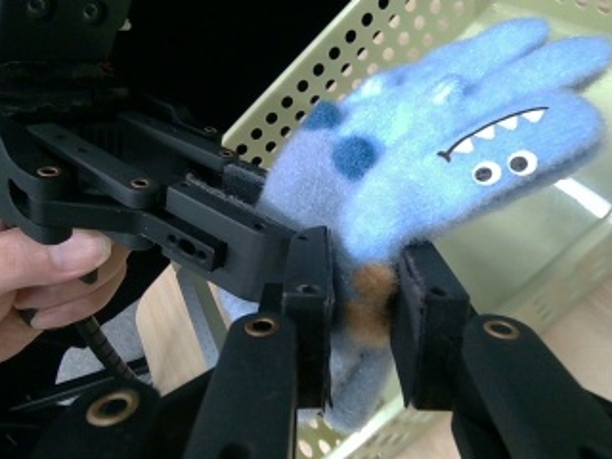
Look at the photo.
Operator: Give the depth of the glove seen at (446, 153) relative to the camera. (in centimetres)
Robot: Maybe 8.6 cm.
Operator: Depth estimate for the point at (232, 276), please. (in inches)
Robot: That's 4.2 in.
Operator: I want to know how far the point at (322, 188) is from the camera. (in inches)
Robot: It's about 4.8 in away.
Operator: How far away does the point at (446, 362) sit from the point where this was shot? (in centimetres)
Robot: Close to 7.0 cm.
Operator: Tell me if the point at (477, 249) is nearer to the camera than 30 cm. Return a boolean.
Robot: true
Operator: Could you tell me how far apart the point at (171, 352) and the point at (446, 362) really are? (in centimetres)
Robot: Around 32.9 cm.
